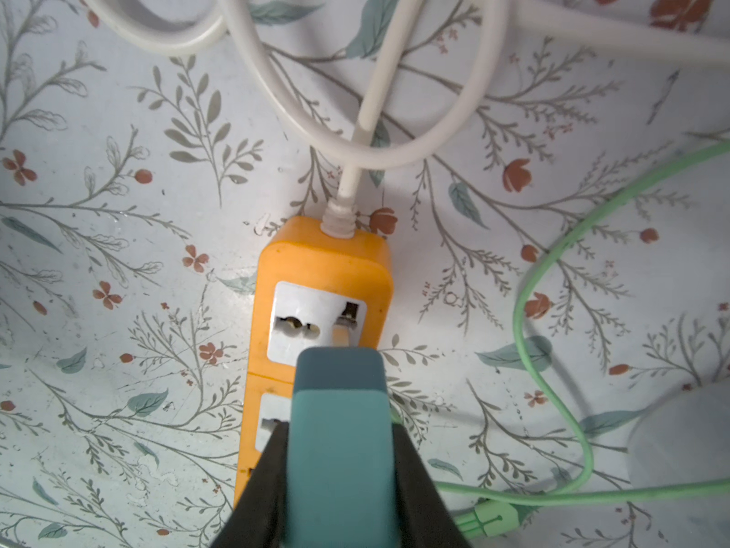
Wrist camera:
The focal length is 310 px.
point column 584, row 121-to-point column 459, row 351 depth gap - 3.7 cm
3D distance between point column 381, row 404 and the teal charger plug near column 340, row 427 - 1.2 cm
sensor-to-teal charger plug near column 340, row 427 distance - 7.8 cm
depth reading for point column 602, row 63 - 11.0 cm
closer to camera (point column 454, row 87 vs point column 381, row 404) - Point column 381, row 404
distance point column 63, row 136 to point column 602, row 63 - 20.8 cm
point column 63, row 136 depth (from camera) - 11.8 cm
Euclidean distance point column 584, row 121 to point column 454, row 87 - 4.8 cm
